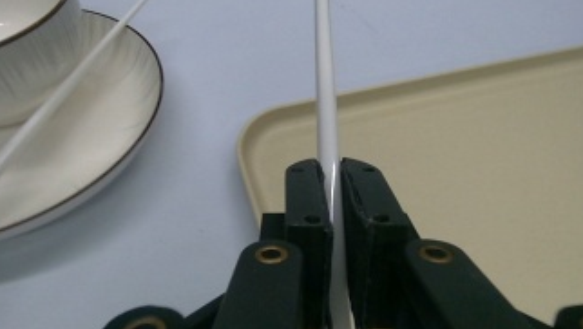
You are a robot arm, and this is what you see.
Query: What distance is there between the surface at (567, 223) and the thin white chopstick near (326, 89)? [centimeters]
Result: roughly 17.2 cm
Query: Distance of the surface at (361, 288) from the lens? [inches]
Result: Somewhere near 3.1 in.
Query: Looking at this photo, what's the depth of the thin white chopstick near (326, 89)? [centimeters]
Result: Roughly 13.3 cm.
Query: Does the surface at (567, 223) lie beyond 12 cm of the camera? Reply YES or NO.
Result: YES
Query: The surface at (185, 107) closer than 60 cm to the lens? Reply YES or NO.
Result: YES
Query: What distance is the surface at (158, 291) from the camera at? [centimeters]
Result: 18.1 cm.
